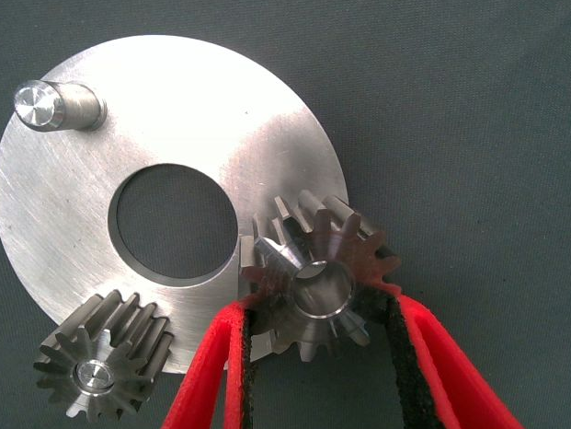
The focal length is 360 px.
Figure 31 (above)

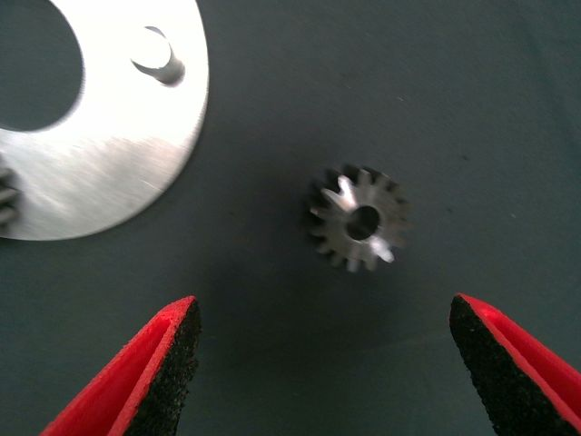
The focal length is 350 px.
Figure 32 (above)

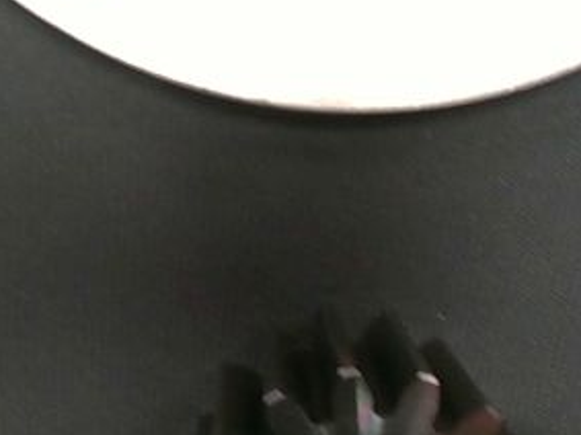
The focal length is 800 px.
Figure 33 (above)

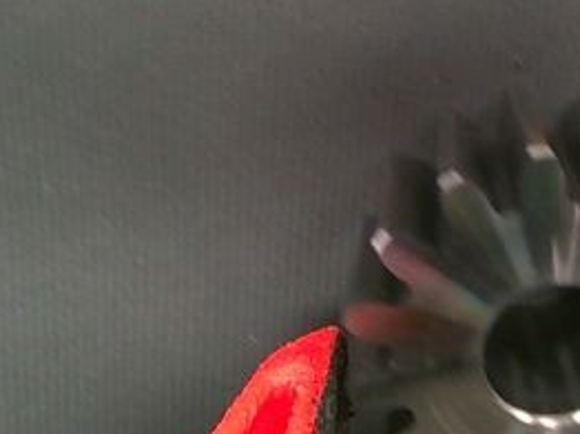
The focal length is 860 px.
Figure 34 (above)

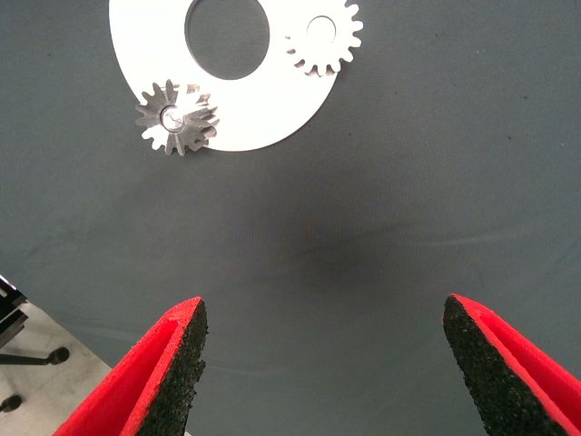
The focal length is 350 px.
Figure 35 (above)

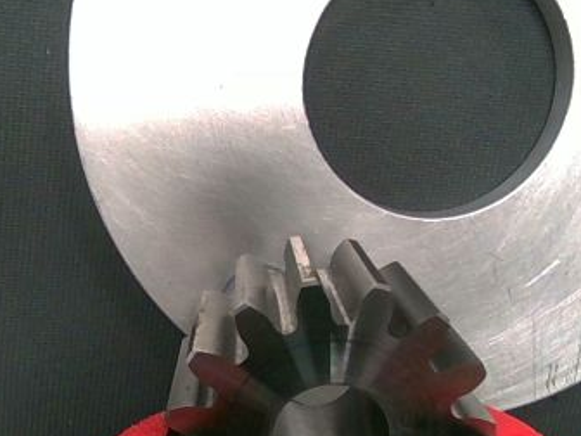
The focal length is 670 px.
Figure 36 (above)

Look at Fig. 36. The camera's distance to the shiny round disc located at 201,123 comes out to 12.0 centimeters.
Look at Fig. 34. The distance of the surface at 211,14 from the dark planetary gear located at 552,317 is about 5.2 centimeters.
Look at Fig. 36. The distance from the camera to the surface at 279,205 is 12.3 centimeters.
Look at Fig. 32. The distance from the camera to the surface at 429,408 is 20.2 centimeters.
